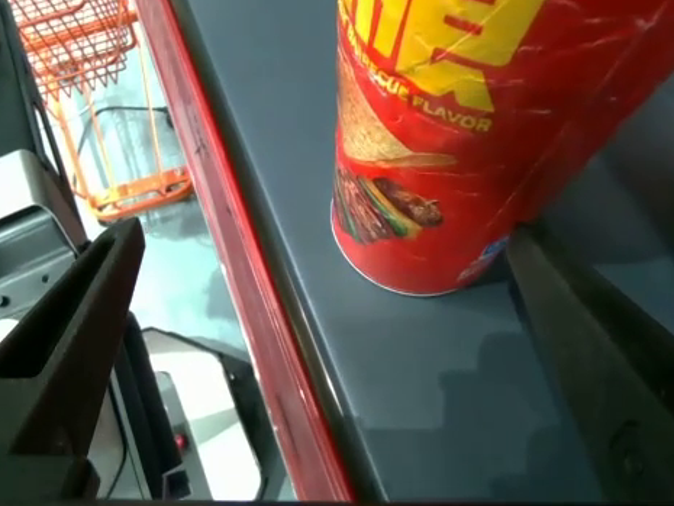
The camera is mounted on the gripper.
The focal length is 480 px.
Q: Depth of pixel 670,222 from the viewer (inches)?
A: 8.0 inches, roughly.
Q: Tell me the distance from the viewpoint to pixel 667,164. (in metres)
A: That's 0.211 metres.
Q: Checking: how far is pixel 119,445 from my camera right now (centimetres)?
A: Depth: 28.6 centimetres.
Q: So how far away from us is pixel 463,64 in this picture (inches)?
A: The depth is 3.0 inches.
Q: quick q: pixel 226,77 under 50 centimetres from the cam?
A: Yep
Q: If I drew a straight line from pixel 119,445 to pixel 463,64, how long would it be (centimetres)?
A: I'd say 30.2 centimetres.
